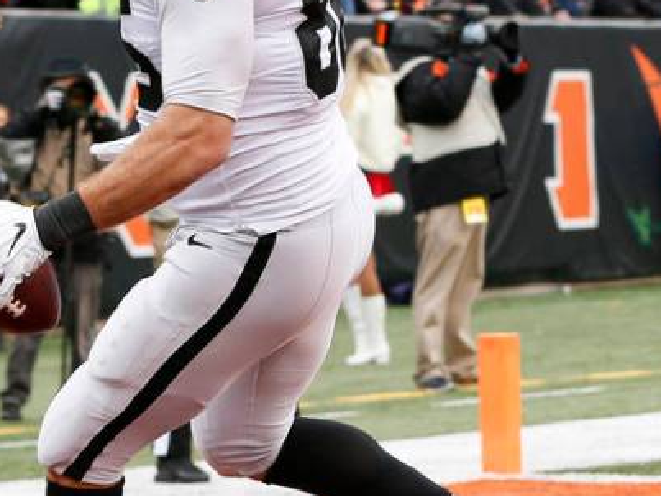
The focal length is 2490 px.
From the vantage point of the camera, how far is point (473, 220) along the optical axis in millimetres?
13326

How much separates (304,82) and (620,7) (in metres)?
18.1

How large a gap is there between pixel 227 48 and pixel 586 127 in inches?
652

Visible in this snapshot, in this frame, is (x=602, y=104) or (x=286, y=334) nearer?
(x=286, y=334)

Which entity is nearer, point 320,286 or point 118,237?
point 320,286

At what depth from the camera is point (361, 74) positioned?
49.0 ft

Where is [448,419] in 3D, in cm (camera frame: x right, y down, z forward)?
(55, 80, 1171)

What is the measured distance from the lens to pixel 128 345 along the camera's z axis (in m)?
4.90

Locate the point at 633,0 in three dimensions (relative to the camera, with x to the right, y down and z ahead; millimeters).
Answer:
(2770, -2258, 22878)

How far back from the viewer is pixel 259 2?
485 cm

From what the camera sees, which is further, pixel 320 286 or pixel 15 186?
pixel 15 186

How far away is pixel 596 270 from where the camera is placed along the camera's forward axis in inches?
838

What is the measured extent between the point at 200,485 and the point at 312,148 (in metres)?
4.55

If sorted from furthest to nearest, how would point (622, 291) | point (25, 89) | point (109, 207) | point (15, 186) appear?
point (622, 291) > point (25, 89) > point (15, 186) > point (109, 207)

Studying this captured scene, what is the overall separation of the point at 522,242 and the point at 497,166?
727cm

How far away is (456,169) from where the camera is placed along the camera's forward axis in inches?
525

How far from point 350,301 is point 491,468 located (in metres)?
6.07

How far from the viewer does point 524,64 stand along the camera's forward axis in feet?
43.5

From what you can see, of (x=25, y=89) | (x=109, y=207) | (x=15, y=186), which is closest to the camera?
(x=109, y=207)

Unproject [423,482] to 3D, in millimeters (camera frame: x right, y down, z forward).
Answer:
(200, 502, 5374)

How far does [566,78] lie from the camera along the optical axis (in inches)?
821

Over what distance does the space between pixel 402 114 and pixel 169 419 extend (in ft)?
27.7

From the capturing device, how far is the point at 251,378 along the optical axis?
17.1 feet
